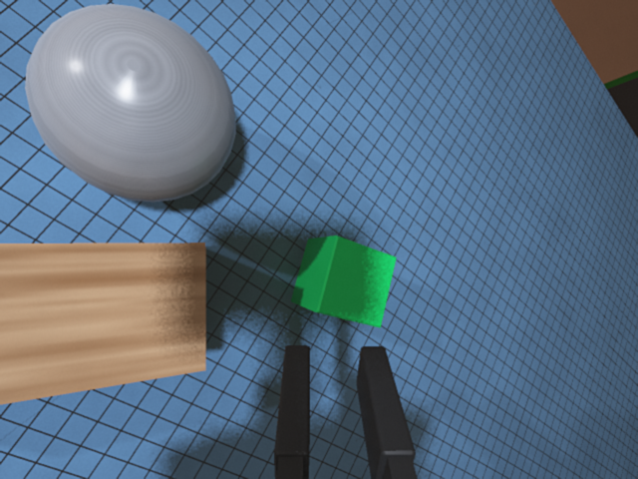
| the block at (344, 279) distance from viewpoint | 0.146 m. |
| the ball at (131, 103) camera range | 0.088 m. |
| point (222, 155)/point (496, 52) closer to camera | Point (222, 155). |
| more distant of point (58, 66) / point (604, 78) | Point (604, 78). |
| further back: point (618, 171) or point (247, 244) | Point (618, 171). |
